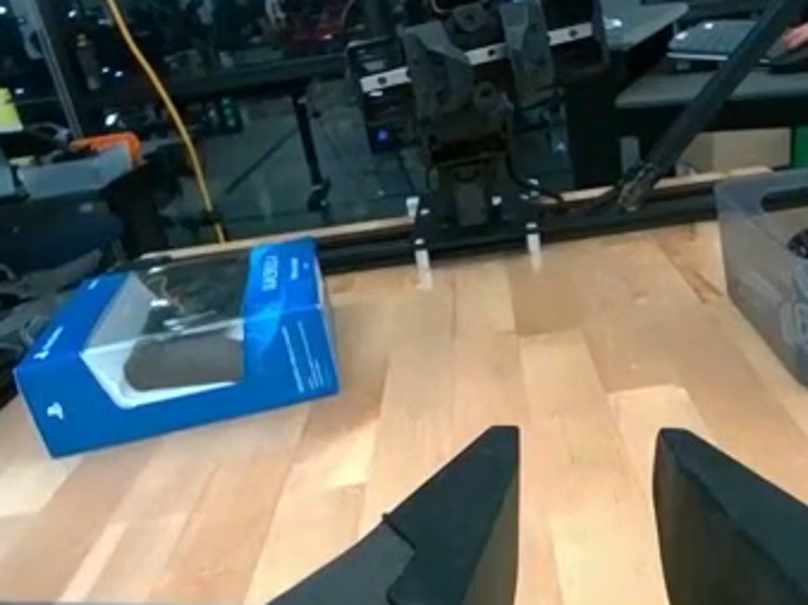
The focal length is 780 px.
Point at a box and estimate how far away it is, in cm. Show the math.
Position in the image: (185, 343)
Opposite edges: (18, 380), (329, 311)
Apparent size = √((329 - 18)² + (380 - 311)²) = 319 px
Physical size ≈ 19.1 cm
Depth = focal length × physical size / apparent size = 780 × 19.1 / 319 = 46.7 cm
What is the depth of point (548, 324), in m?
0.591
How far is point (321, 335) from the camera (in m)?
0.506
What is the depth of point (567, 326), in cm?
58.2
